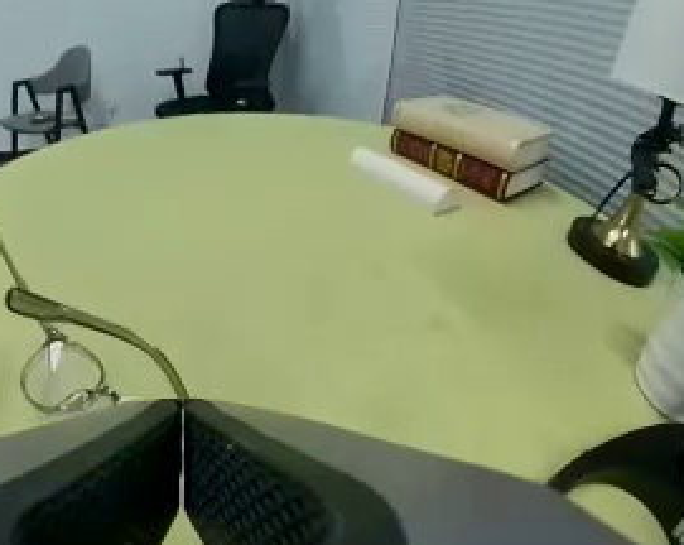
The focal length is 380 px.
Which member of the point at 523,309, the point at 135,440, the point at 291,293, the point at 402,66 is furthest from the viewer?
the point at 402,66

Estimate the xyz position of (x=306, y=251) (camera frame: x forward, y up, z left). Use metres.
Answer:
(0.387, 0.021, 0.034)

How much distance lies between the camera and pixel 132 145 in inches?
21.35

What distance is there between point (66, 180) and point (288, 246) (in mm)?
323

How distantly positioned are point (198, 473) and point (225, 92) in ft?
7.437

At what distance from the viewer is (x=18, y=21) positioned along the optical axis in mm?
1365

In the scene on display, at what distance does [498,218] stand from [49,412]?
55.3 centimetres

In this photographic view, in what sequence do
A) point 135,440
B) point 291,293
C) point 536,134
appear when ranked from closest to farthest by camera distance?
point 135,440 < point 291,293 < point 536,134

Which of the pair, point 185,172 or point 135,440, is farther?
point 185,172

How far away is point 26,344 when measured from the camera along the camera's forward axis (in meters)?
0.209

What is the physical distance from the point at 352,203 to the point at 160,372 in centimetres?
33.4

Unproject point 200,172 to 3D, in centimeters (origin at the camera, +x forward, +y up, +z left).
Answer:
(49.7, 13.9, 19.2)

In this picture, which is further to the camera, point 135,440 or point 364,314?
point 364,314

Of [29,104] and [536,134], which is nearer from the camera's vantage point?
[536,134]

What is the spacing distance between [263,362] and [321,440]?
18.7 centimetres

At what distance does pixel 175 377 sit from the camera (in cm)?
22.4

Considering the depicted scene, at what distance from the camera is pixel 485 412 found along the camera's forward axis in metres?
0.277

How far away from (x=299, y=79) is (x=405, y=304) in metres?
1.956

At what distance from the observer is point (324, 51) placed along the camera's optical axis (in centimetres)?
165.8

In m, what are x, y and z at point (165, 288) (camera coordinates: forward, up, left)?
(0.296, -0.017, 0.144)

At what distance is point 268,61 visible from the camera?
72.08 inches

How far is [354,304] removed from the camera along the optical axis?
1.111 feet

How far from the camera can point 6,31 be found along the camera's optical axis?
1.356m
